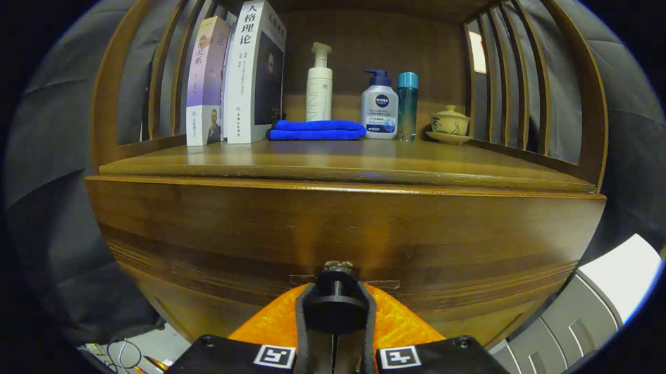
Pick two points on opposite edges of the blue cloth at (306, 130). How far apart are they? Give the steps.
True span ≈ 13.5 cm
Opposite edges: (269, 130), (366, 130)
Span in the image = 366 − 269 = 97 px
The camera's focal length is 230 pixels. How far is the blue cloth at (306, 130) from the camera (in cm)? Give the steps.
Distance from the camera = focal length × true span ÷ span in the image = 230 × 13.5 ÷ 97 = 32.0 cm
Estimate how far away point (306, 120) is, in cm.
36.1
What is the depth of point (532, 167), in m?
0.187
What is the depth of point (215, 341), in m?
0.063
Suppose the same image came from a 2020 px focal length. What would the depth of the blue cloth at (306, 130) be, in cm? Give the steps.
Distance from the camera = focal length × true span ÷ span in the image = 2020 × 13.5 ÷ 97 = 281.1 cm
